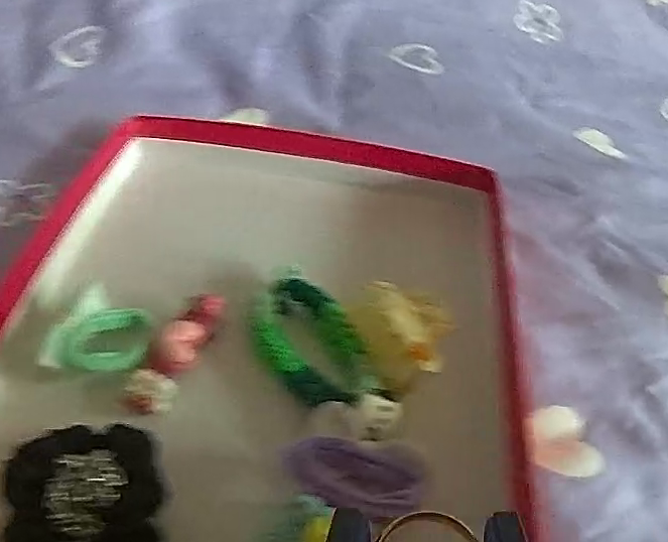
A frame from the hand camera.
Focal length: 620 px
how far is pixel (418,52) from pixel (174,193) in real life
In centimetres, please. 21.9 centimetres
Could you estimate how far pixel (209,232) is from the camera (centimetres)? 31.1 centimetres
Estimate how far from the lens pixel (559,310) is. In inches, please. 11.7 inches
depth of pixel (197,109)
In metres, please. 0.387 metres
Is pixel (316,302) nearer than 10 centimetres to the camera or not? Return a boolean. false
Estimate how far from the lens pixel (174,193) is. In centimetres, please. 33.1 centimetres
